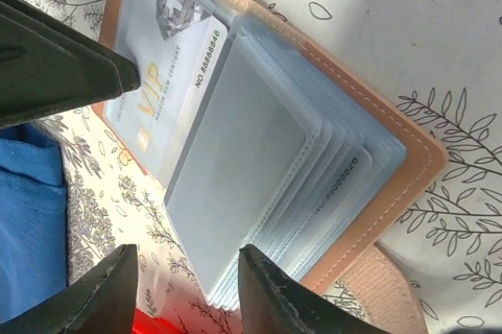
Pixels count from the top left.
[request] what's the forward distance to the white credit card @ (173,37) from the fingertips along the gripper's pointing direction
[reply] ~0.081 meters
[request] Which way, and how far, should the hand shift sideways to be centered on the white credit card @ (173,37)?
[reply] 0.005 meters left
